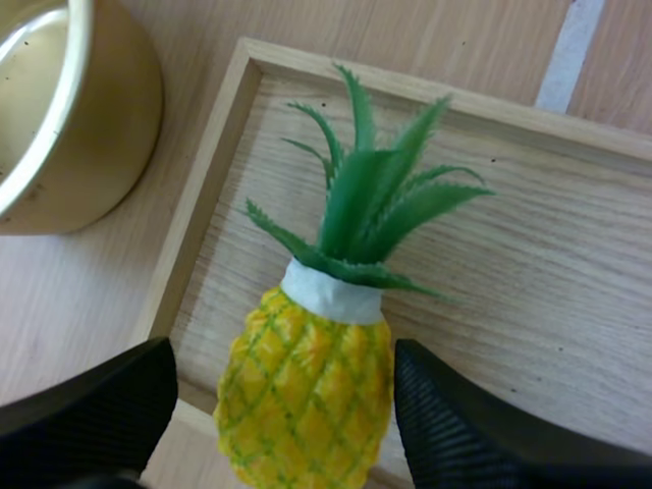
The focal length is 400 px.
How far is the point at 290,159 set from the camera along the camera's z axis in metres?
0.176

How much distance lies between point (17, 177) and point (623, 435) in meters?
0.228

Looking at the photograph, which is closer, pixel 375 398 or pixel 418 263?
pixel 375 398

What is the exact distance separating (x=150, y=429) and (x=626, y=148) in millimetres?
167

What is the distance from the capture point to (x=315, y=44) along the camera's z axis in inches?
7.34

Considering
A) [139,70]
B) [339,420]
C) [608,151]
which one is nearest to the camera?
[339,420]

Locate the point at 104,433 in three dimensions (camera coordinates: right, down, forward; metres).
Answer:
(-0.046, 0.038, 0.081)

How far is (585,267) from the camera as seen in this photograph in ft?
0.471

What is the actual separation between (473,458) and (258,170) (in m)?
0.145

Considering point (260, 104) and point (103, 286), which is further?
point (103, 286)

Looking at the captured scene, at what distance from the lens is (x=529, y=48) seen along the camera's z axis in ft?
0.530

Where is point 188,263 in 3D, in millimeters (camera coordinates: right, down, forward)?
(-63, 7, 179)

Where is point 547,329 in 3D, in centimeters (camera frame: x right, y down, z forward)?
(8.1, 3.0, 14.6)

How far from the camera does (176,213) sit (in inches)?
6.73

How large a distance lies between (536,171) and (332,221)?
0.088 meters

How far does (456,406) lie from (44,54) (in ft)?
0.890

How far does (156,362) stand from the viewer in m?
0.104

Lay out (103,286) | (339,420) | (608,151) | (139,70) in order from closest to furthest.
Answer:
(339,420) → (608,151) → (139,70) → (103,286)

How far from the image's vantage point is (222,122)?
0.169m

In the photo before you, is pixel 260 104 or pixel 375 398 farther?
pixel 260 104

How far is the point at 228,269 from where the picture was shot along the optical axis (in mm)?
180

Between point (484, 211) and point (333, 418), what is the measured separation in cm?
9.6

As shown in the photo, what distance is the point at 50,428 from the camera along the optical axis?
0.067 m
